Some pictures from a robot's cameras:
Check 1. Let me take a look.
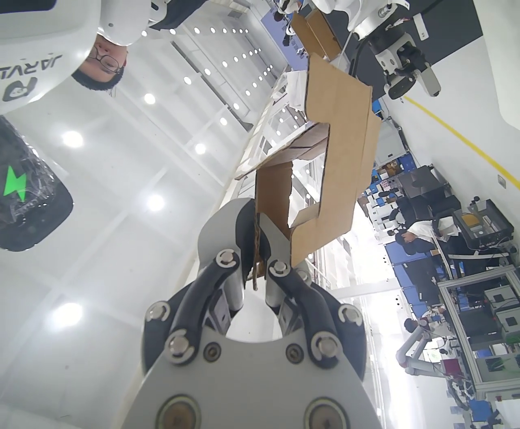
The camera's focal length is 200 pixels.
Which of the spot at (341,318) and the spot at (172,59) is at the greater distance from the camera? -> The spot at (172,59).
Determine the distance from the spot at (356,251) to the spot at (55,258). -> About 9.16 meters.
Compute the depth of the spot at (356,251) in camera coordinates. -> About 7.49 meters.
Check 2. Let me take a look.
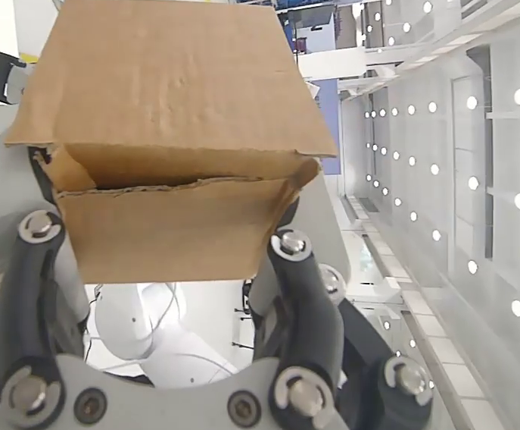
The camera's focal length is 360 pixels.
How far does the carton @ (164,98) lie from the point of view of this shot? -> About 0.10 meters.
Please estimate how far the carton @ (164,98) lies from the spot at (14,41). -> About 0.75 meters.
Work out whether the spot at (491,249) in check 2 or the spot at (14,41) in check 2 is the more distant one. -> The spot at (491,249) in check 2.
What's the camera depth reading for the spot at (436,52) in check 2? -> About 7.08 meters.
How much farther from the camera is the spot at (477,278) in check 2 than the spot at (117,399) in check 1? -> 3.23 meters.
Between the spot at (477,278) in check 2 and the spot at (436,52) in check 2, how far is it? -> About 4.09 meters.
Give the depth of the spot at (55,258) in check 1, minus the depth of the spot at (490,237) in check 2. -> -2.97 meters.
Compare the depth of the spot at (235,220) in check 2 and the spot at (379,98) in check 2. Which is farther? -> The spot at (379,98) in check 2.
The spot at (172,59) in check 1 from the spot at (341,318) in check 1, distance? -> About 9.04 meters.
